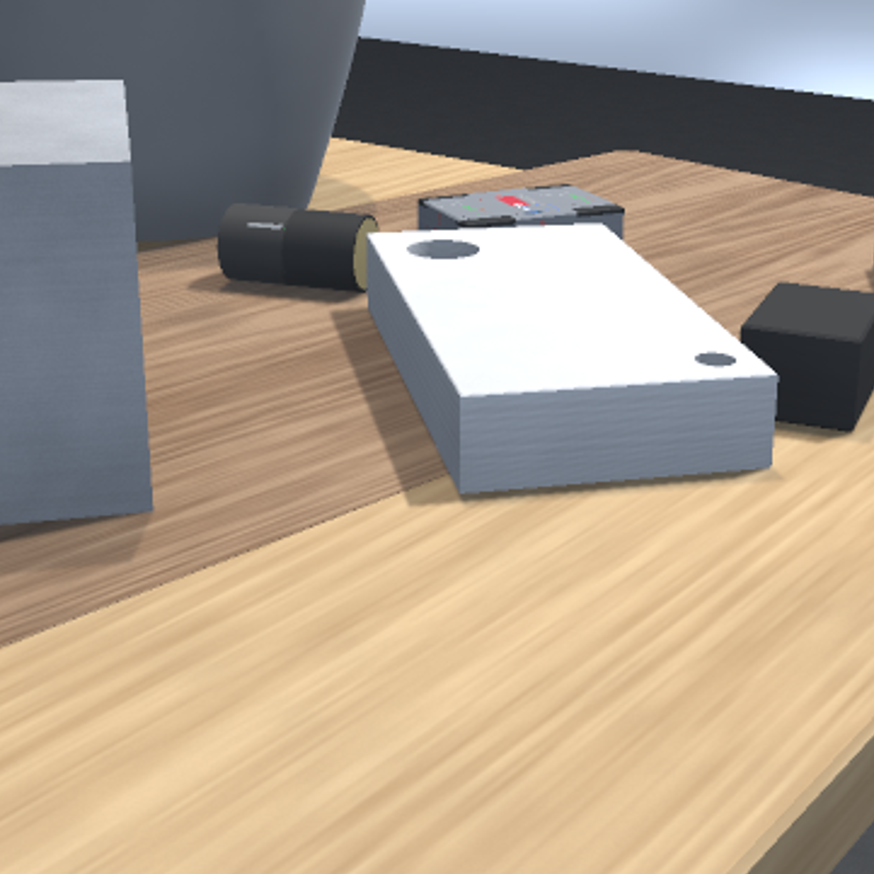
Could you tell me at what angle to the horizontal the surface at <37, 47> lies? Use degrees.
77

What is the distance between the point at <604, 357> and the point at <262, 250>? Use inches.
8.4

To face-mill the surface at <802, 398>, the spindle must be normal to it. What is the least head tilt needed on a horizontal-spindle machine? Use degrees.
0

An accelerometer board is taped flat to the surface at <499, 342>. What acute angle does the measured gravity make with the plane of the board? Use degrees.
90

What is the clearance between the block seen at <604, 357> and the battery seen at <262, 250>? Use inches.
0.4

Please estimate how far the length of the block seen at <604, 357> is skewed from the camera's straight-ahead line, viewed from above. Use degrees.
11

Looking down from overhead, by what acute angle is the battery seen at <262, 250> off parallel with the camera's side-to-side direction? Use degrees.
19

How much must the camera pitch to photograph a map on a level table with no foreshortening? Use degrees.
68

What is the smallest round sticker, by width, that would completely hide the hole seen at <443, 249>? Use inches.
1.1

